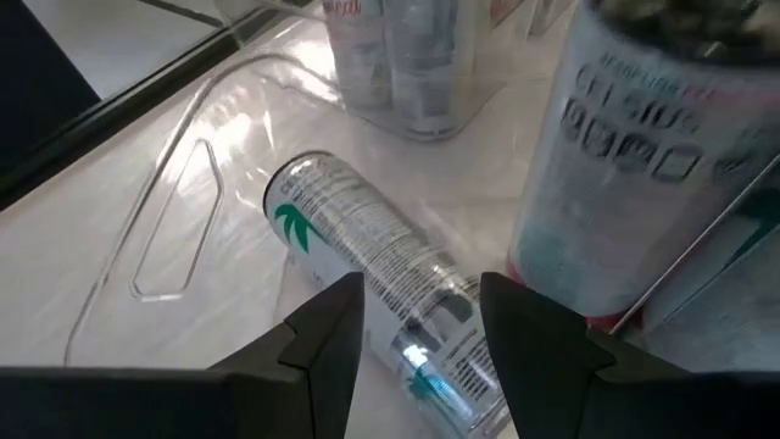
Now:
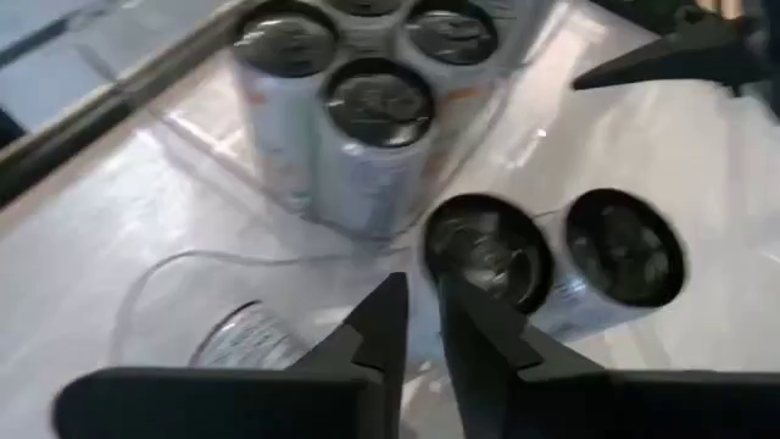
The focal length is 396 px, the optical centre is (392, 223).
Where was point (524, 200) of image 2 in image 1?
hidden
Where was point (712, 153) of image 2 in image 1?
out of view
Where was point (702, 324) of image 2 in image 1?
out of view
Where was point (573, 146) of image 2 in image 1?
hidden
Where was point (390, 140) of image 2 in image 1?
out of view
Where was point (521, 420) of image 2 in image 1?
on the gripper
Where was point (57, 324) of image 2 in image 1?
[146, 206]
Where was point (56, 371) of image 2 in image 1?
[141, 240]
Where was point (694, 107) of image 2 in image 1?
out of view
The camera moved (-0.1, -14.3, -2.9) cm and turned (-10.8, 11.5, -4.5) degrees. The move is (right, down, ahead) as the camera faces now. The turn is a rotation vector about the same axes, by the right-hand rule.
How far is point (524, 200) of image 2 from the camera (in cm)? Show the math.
Same point in image 1: hidden, so can't triangulate
Estimated depth ≈ 34.7 cm
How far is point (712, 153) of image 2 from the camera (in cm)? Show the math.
Same point in image 1: out of view, so can't triangulate
Estimated depth ≈ 40.2 cm
